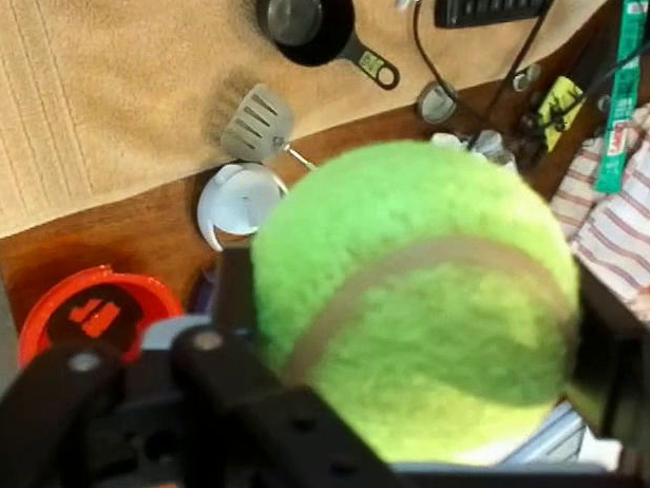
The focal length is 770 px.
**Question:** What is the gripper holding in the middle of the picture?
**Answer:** A tennis ball

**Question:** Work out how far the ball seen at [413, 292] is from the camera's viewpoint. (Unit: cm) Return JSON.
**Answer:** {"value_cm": 13.3}

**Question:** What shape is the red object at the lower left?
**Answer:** Round

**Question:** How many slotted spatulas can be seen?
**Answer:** One

